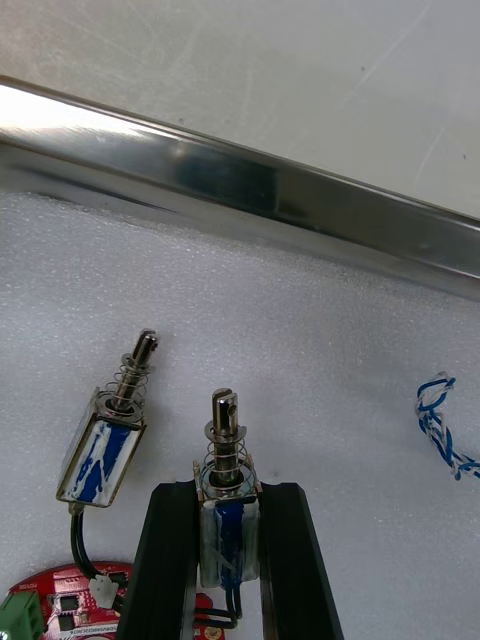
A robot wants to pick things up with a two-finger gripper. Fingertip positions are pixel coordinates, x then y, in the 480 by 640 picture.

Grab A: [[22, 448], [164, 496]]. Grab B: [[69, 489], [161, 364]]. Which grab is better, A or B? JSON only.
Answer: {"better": "A", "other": "slips"}

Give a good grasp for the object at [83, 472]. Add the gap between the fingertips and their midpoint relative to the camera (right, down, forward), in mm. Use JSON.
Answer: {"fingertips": [[51, 403], [175, 449]], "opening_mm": 40, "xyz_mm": [-35, 35, 118]}

